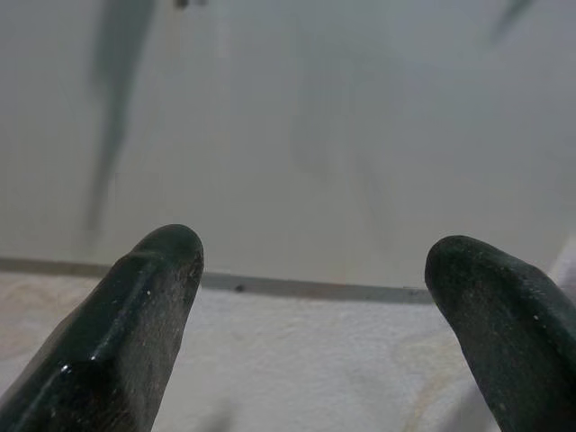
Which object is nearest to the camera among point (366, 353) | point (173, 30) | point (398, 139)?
point (173, 30)

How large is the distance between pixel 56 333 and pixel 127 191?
8.7 cm

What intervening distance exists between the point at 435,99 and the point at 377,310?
10.8 centimetres

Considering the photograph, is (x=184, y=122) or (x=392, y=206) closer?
(x=184, y=122)

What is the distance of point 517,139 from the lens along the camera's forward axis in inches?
6.00

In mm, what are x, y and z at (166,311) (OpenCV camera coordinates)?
(-26, 20, 74)

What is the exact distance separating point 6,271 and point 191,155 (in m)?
0.093

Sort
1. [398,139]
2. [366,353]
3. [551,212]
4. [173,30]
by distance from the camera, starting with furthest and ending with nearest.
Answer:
1. [366,353]
2. [551,212]
3. [398,139]
4. [173,30]

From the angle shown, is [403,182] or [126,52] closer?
[126,52]

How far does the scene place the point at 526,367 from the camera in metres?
0.064

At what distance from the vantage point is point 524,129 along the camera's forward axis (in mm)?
151

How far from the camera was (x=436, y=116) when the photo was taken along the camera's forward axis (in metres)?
0.143

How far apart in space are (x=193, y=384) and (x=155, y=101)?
0.147 meters

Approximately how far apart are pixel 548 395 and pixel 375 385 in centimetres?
17.7

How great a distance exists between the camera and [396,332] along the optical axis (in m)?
0.202

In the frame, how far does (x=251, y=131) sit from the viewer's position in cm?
13.6

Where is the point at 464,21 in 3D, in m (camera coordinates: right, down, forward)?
(0.060, -0.067, 0.128)

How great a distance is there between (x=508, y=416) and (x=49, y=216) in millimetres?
156

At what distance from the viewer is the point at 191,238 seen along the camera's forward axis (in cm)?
9.7

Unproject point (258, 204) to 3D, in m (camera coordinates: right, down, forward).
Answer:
(-0.014, -0.004, 0.149)

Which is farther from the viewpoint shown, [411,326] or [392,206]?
[411,326]

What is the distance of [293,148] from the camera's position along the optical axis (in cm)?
14.1

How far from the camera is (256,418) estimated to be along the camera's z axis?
0.711 ft
